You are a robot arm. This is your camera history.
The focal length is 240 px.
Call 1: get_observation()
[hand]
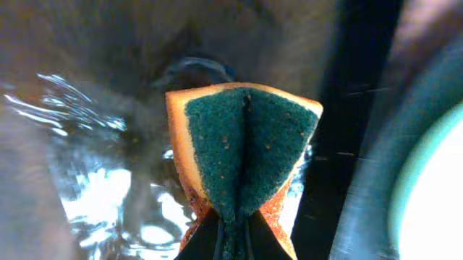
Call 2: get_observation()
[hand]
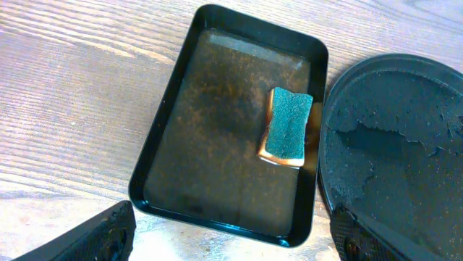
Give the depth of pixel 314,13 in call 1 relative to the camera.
roughly 11.9 centimetres

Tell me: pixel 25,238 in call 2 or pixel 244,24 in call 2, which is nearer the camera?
pixel 25,238 in call 2

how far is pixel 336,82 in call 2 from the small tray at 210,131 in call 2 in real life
roughly 19.1 centimetres

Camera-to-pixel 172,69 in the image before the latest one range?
roughly 11.0 centimetres

